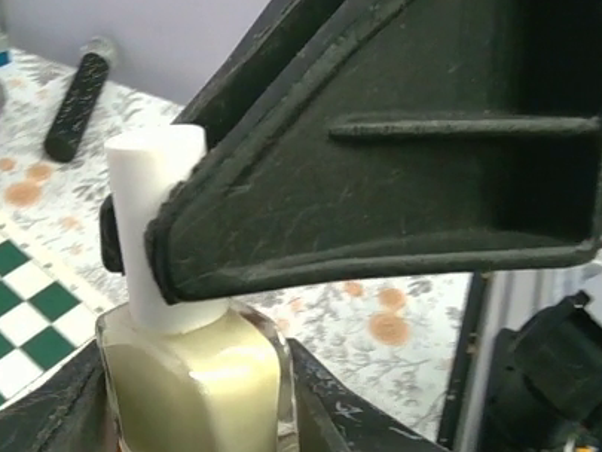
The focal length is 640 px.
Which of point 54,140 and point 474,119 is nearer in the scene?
point 474,119

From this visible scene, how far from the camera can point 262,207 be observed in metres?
0.10

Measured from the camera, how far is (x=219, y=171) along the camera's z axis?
92mm

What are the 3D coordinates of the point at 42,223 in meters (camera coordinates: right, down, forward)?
(-0.267, -0.003, 0.631)

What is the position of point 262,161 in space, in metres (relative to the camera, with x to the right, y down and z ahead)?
(-0.006, -0.009, 0.095)

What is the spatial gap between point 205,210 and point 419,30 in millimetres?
46

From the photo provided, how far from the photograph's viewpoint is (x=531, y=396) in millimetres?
513

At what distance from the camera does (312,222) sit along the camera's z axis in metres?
0.10

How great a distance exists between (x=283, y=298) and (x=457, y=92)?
1.728ft

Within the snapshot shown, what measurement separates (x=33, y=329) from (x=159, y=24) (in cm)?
44.3

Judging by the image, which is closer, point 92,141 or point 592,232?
point 592,232

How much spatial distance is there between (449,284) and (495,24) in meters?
0.60

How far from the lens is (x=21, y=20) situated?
2.832 ft

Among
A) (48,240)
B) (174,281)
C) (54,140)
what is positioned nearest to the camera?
(174,281)

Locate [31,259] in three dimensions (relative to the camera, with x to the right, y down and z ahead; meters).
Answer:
(-0.264, 0.032, 0.596)

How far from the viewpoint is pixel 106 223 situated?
0.351ft

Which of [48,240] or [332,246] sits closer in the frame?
[332,246]

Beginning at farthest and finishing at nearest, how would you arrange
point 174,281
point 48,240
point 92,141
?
point 92,141 → point 48,240 → point 174,281

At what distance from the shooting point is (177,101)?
872 mm

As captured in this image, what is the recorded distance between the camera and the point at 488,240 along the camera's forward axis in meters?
0.12

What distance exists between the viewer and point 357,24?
10.0 centimetres
